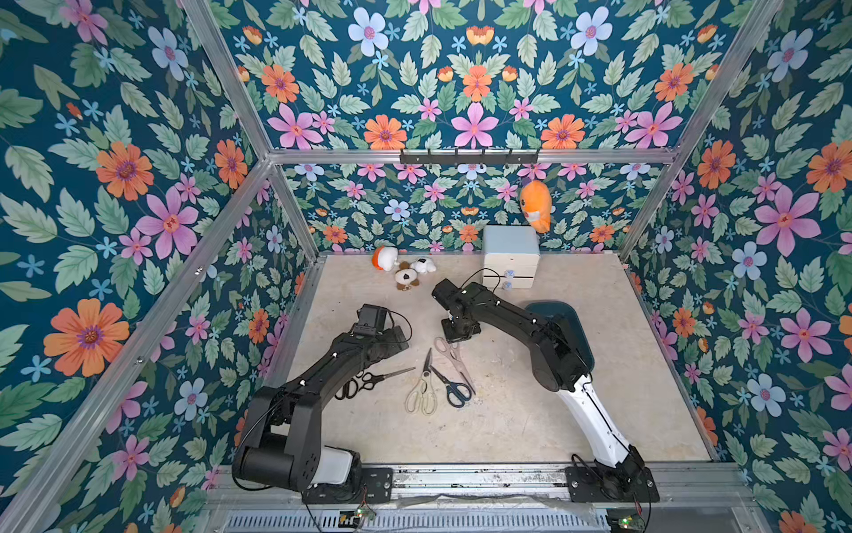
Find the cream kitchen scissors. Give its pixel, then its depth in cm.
(423, 399), 87.8 cm
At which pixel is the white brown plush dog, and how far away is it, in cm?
(406, 276), 111.3 cm
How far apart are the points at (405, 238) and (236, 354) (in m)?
0.64
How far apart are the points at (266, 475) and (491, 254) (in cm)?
77.4
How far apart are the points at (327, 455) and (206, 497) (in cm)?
43.7
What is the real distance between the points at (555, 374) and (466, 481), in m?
0.37
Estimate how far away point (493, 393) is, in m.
0.90
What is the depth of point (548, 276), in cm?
116.7
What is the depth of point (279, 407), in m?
0.47
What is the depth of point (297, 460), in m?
0.42
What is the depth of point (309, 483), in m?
0.46
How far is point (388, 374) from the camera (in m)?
0.93
